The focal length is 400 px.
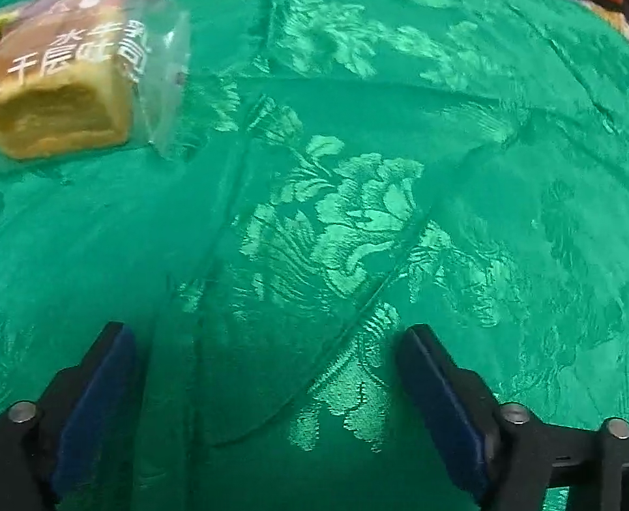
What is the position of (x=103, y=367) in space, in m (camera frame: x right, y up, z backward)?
(-0.050, -0.028, -0.085)

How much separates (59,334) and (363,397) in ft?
0.333

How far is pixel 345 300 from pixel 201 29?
21.2 centimetres

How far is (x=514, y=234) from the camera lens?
0.515 ft

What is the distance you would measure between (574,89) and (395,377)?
267mm

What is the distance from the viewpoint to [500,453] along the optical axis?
0.226 feet

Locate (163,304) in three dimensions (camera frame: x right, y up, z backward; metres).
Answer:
(-0.050, -0.017, -0.126)

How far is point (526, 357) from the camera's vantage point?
12.7cm

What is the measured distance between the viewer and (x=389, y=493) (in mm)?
101

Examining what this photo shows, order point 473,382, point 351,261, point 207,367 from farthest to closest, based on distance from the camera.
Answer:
point 351,261 → point 207,367 → point 473,382

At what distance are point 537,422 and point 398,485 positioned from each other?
4.8 centimetres

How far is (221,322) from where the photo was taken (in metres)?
0.125

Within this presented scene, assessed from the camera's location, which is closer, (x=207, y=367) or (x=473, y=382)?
(x=473, y=382)

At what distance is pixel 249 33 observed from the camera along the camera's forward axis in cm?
23.2

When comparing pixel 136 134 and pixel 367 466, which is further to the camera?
pixel 136 134

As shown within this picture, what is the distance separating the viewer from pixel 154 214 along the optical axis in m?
0.146

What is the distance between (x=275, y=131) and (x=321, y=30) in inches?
4.56

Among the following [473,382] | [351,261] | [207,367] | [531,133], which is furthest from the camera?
[531,133]

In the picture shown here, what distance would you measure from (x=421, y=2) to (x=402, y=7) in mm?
32

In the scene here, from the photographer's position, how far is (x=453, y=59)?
23.6 centimetres

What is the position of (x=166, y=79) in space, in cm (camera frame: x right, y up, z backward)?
(-6.8, 8.3, -16.7)

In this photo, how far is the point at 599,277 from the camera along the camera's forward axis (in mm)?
149

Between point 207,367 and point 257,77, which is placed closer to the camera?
point 207,367
